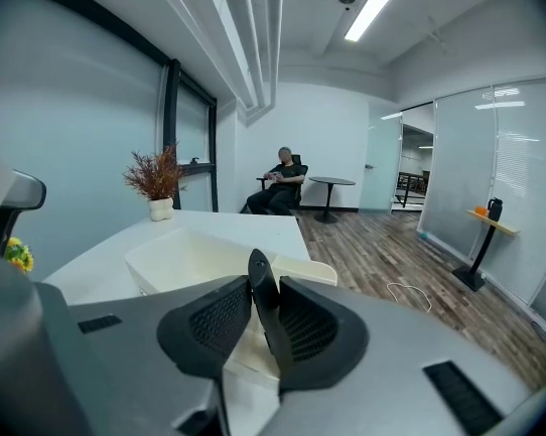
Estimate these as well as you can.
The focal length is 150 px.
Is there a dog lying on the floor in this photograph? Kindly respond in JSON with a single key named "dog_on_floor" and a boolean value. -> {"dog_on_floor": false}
nearer the camera? the point @ (x=261, y=301) or pixel (x=151, y=97) -> The point @ (x=261, y=301) is closest.
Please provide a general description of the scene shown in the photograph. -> The photograph shows a bright indoor room with white walls, frosted panels and a wood-patterned floor, viewed over a gripper in the foreground. A person in dark clothing is seated against the far wall beside a small round table. A potted plant with reddish-brown foliage stands on a white surface to the left.
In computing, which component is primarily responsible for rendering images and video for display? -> The graphics processing unit (GPU).
What's the camera's distance to pixel (x=197, y=109)? -> The depth is 1.35m.
Do you think pixel (x=273, y=205) or pixel (x=388, y=196) is closer to the camera? -> Looks like pixel (x=273, y=205).
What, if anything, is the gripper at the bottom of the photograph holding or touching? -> The gripper does not appear to be clearly holding any object, although a pale container lies directly behind its fingers.
